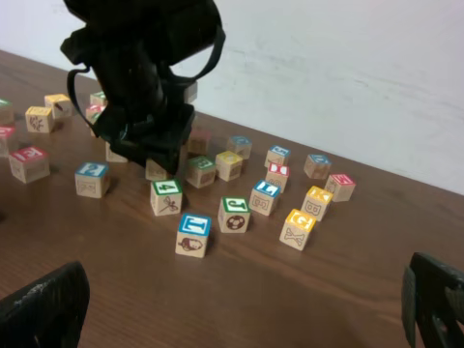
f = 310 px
### Quick check: is the yellow-faced cube @ (x=299, y=223) too wide for fingers that open to 1.2 cm?
yes

### Given the blue-edged cube @ (x=193, y=228), is the yellow-faced cube @ (x=299, y=223) left or right of it in the image?
right

### From what you can see, is the blue-edged cube @ (x=193, y=228) narrow enough to fit between fingers opened to 7 cm?
yes

